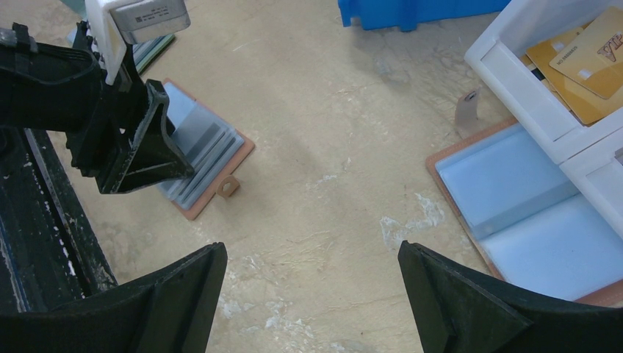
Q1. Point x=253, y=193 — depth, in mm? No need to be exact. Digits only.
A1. 323

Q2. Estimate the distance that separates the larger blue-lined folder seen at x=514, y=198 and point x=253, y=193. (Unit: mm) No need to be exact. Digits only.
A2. 233

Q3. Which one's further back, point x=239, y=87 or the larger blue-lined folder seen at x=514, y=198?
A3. point x=239, y=87

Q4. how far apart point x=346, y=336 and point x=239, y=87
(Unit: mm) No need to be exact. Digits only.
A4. 282

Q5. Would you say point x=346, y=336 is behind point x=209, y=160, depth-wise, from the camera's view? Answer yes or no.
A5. No.

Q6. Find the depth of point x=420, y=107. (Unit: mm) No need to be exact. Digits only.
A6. 309

